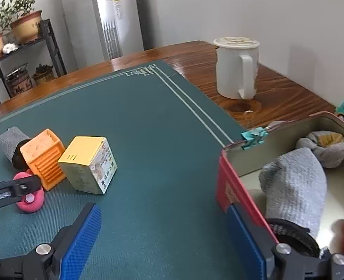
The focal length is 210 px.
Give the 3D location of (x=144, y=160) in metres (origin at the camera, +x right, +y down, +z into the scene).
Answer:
(-0.036, 0.026, 0.271)

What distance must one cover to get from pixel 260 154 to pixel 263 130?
33mm

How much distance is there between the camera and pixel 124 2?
1.141m

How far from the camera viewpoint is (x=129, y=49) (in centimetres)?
132.2

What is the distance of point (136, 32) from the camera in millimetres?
1308

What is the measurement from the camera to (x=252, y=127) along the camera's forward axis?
0.302m

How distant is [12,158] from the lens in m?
0.264

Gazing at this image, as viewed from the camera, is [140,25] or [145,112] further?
[140,25]

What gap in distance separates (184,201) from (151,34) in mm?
1466

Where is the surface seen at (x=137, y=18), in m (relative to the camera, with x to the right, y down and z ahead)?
(-0.224, -0.823, 1.267)

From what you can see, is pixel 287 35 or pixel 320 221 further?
pixel 287 35

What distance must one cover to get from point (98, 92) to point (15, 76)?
1284 millimetres

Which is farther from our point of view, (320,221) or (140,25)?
(140,25)

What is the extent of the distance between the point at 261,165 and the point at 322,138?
0.284 feet

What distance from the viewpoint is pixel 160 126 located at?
0.325 metres

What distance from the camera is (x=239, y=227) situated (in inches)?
3.56

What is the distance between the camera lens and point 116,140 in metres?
0.312
